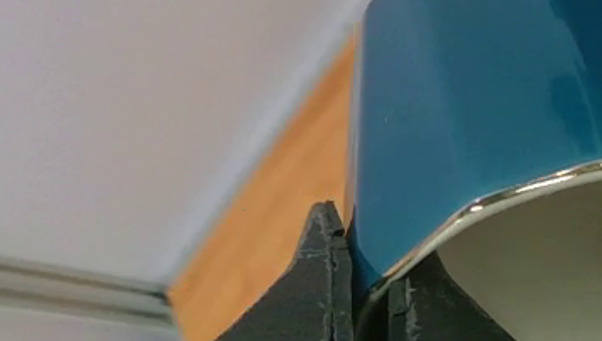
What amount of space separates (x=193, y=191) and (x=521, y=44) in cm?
59.0

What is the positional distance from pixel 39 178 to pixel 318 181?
0.755 feet

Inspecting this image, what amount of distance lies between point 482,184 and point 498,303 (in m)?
0.063

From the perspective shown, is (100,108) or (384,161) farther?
(100,108)

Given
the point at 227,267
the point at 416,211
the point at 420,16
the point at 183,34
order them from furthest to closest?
the point at 227,267, the point at 183,34, the point at 420,16, the point at 416,211

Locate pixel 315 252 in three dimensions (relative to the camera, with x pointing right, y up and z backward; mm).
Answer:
(3, -13, -116)

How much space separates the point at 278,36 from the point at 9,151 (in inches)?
9.10

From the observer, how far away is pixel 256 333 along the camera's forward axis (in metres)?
0.086

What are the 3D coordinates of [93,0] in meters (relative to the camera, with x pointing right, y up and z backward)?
(-0.150, 0.125, -0.546)

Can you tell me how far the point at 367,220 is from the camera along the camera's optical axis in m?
0.116

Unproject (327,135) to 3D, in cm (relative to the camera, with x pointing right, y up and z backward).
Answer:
(2.3, 2.9, -59.7)

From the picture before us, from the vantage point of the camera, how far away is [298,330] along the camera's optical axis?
0.086 m

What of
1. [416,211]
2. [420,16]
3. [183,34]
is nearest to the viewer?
[416,211]

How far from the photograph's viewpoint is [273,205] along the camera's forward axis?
2.066ft

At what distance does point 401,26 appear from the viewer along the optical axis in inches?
5.67

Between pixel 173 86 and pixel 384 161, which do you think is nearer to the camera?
pixel 384 161

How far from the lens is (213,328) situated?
0.651 meters

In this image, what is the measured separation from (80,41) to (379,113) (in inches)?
18.67

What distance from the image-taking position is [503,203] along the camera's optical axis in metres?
0.094

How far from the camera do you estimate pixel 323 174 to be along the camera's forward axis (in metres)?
0.588

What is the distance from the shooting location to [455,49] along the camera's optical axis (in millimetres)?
125

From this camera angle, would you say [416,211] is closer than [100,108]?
Yes
